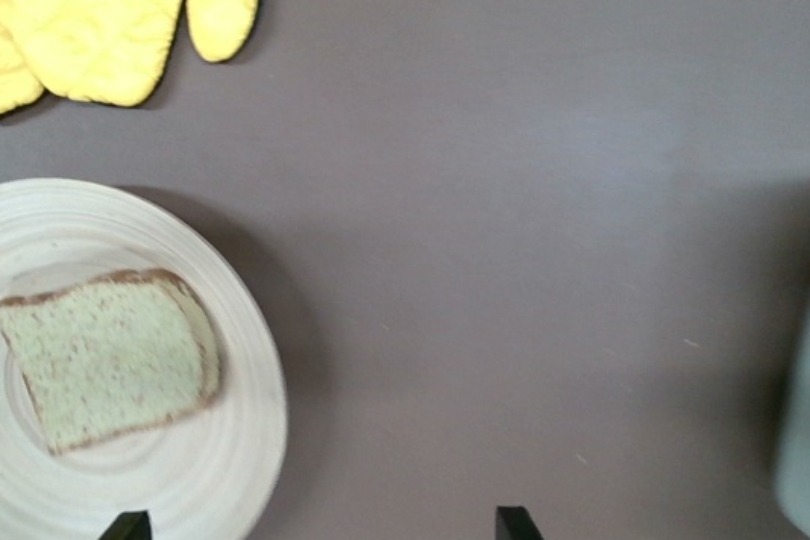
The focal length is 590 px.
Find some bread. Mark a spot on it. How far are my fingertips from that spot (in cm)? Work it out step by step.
Where the fingertips would meet: pixel (324, 519), depth ≈ 16.4 cm
Bread: pixel (114, 352), depth ≈ 39.6 cm
Ahead = object depth − fingertip depth = 39.6 − 16.4 = 23.2 cm
Right of the fingertips ≈ -15.7 cm
Down from the fingertips ≈ -2.8 cm
Total distance = √(ahead² + right² + down²) = √(23.2² + (-15.7)² + (-2.8)²) = 28.2 cm
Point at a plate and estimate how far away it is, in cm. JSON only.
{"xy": [14, 507], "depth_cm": 43.9}
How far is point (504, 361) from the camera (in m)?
0.405
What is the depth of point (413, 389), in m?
0.415
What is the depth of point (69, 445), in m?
0.412
